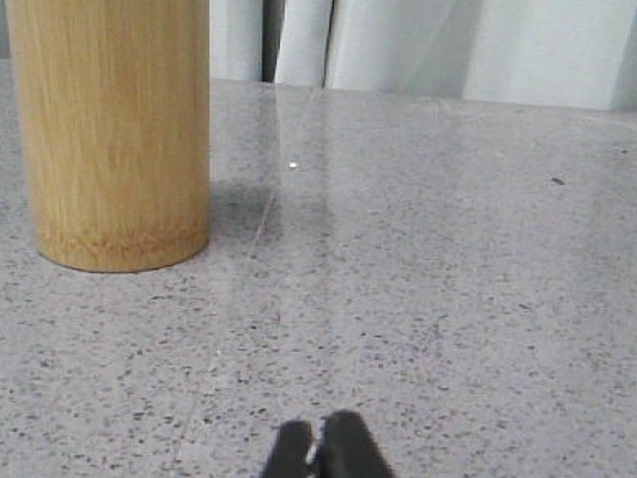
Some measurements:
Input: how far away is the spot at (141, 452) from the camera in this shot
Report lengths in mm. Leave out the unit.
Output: 241
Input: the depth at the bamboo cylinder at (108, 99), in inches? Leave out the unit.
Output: 12.2
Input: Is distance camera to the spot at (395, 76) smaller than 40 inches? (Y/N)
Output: Y.
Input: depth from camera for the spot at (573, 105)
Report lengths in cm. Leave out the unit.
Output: 67.3
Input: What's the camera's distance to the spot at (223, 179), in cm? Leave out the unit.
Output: 45.8
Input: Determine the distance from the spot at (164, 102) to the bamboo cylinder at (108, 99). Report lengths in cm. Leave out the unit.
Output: 2.2
